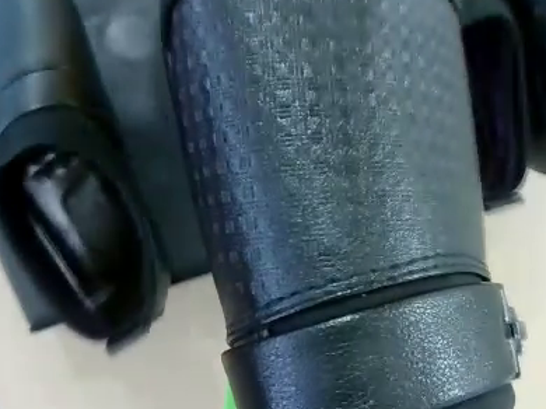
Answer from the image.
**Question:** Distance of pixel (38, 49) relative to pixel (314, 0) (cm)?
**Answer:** About 17.8 cm.

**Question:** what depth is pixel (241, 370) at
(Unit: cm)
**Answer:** About 9.2 cm.

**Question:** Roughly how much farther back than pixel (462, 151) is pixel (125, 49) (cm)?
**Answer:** About 19.1 cm.

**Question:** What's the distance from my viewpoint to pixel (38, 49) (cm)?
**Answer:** About 21.9 cm.

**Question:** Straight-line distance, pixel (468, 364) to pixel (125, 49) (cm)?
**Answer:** About 27.3 cm.

